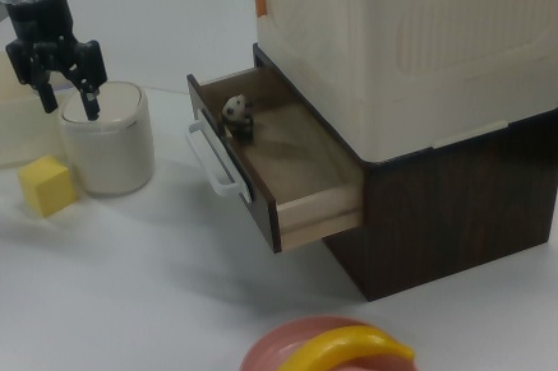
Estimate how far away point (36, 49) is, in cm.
99.9
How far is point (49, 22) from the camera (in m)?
0.95
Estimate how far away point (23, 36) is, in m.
0.96
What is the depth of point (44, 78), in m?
1.05
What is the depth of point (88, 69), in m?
0.97
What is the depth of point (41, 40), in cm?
95.5
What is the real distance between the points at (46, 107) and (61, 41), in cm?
12.2
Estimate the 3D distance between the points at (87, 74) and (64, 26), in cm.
6.6
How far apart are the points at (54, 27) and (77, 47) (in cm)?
3.9
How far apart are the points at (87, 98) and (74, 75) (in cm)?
3.7
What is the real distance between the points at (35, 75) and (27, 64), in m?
0.03
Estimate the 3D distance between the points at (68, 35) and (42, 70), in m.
0.08
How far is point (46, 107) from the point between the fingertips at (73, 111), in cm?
3.9
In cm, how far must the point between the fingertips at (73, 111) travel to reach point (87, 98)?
4.9
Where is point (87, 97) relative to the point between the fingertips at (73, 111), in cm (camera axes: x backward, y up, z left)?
4.1, 1.7, -2.4
